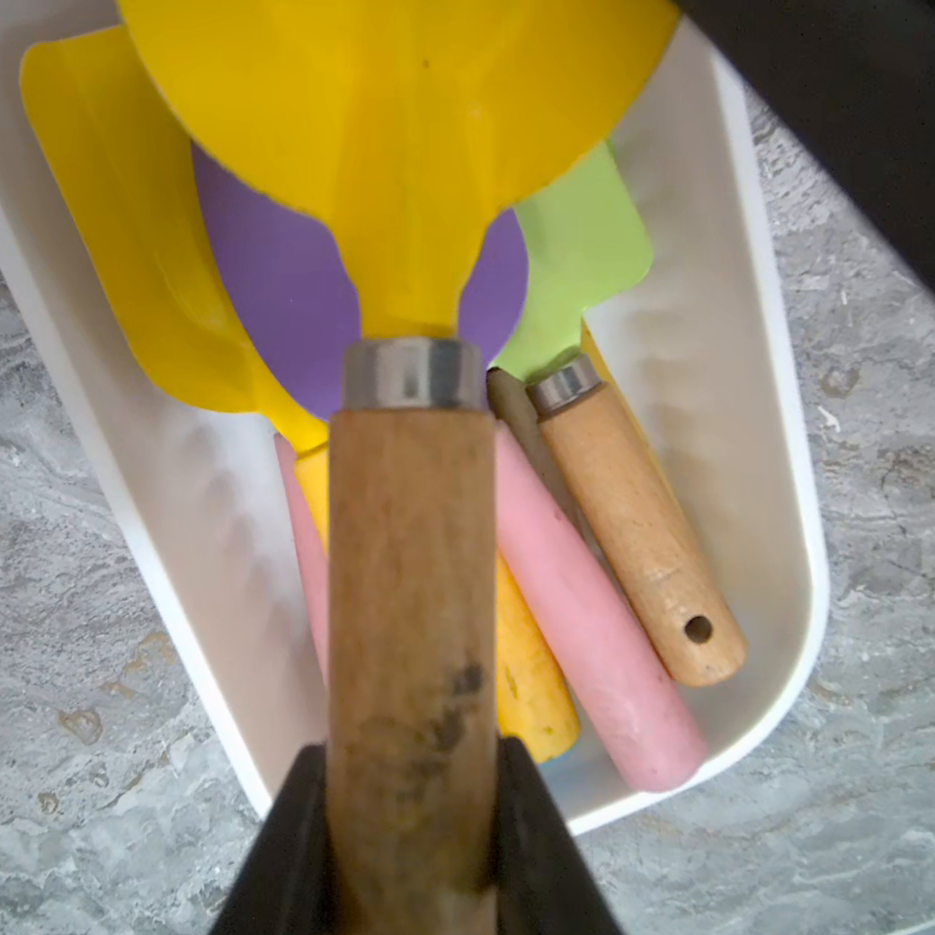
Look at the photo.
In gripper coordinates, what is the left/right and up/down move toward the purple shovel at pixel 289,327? Aligning the claw with the purple shovel at pixel 289,327 in the tool frame takes 2.7 centimetres to the left and 4.3 centimetres up.
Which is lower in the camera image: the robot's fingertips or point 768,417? In the camera image, the robot's fingertips appear lower than point 768,417.
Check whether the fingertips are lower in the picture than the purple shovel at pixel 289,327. Yes.
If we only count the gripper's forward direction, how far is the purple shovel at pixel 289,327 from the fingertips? Ignoring sideways offset, the purple shovel at pixel 289,327 is ahead of the fingertips along the gripper's pointing direction by 7.2 centimetres.
